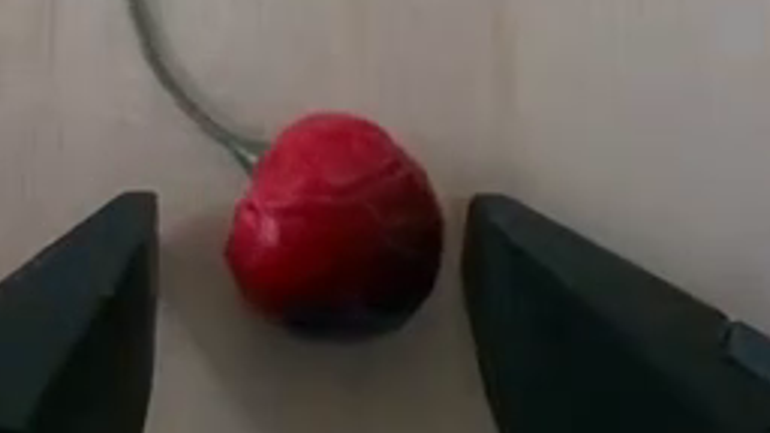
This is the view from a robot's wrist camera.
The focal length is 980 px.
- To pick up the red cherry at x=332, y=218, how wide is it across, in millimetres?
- 22 millimetres
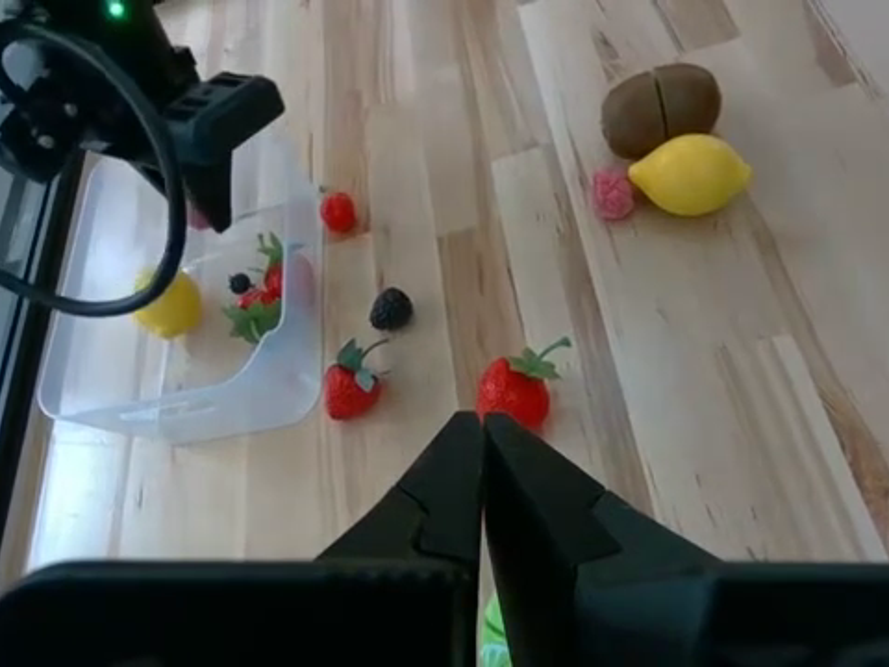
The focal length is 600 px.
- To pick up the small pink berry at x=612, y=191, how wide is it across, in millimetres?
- 26 millimetres
